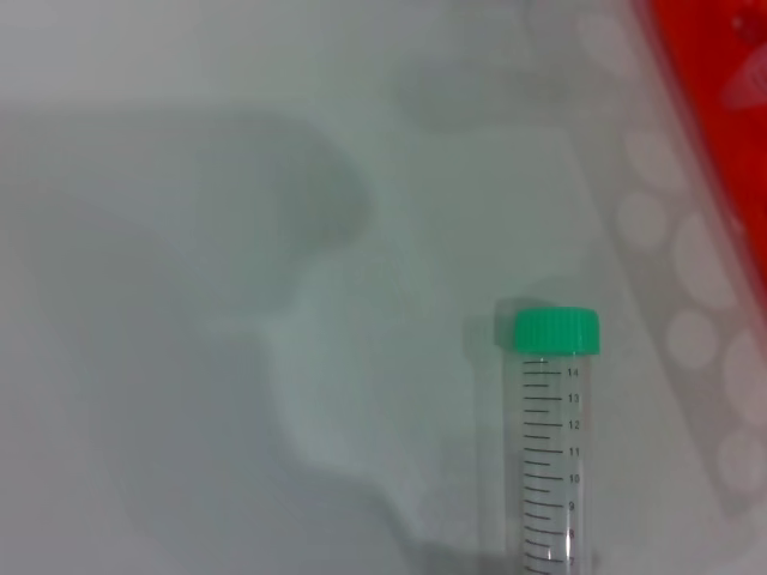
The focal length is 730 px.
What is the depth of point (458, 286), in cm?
18.3
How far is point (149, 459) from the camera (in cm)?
15.7
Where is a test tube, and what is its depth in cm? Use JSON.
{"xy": [553, 344], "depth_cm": 17.0}
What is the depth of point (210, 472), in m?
0.160
